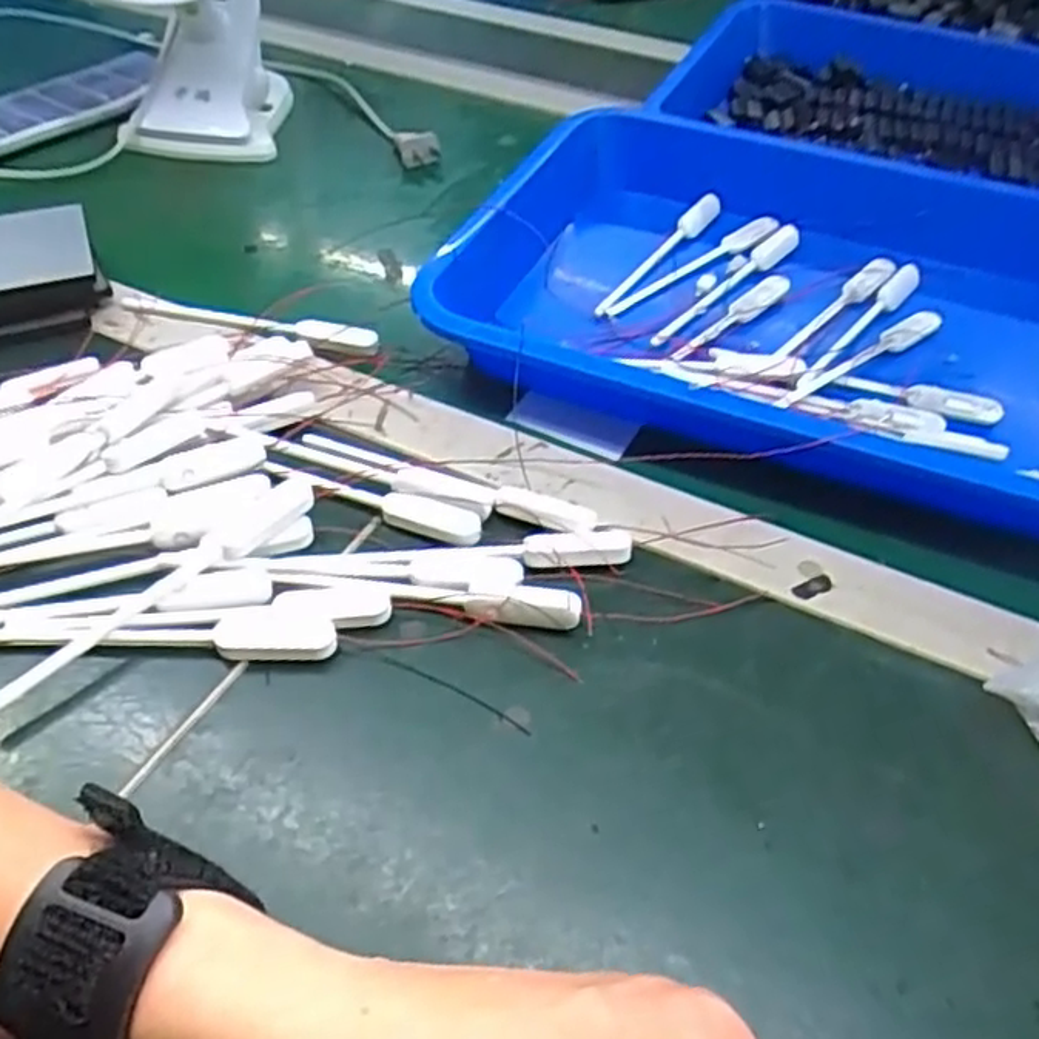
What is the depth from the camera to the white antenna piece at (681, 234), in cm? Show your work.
Opposite edges: (594, 313), (719, 198)
Actual size across the view ≈ 10.2 cm
Size in the image = √((719 − 594)² + (313 − 198)²) = 170 px
Focal length ≈ 940 px
Depth = focal length × actual size / size in the image = 940 × 10.2 / 170 = 56.4 cm
